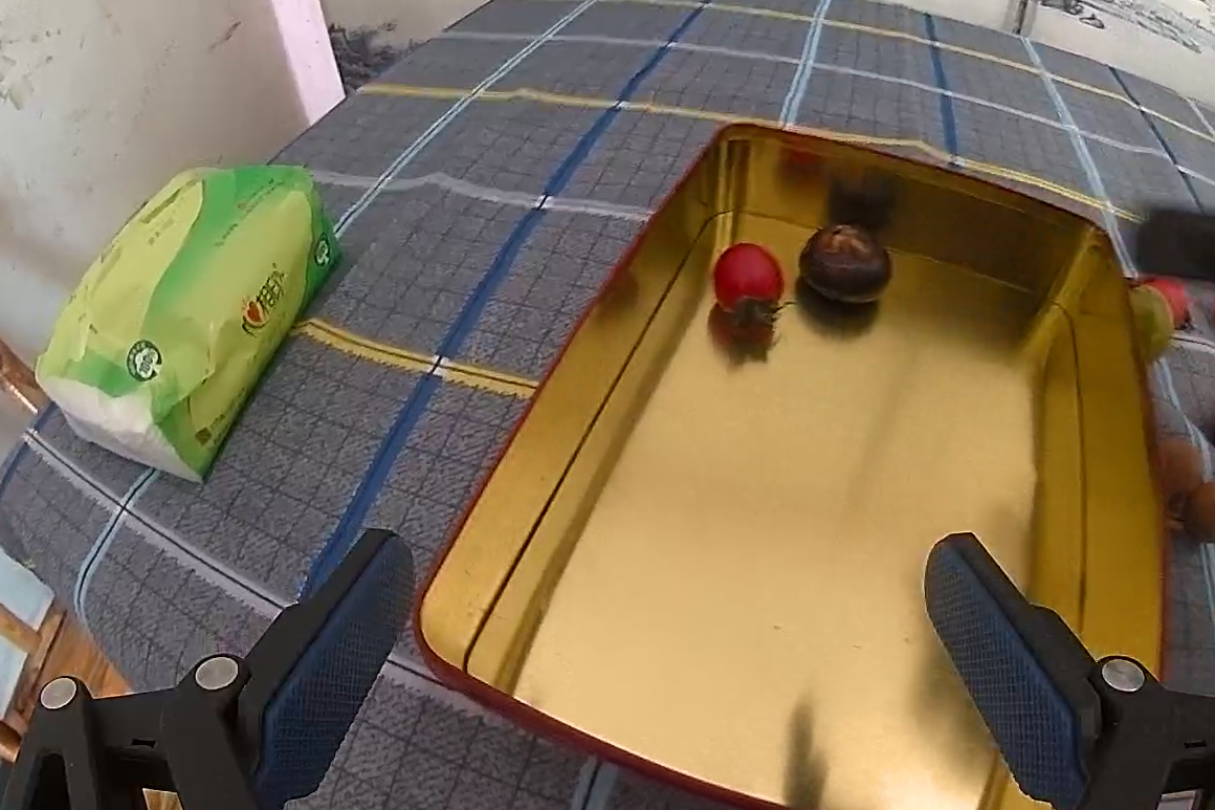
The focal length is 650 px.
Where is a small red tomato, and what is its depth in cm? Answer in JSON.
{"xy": [749, 283], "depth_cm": 23.4}
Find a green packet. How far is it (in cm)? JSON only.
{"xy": [179, 316], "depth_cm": 18.6}
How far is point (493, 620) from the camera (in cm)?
17.0
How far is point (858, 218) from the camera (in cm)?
27.5
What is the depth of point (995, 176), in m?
0.33
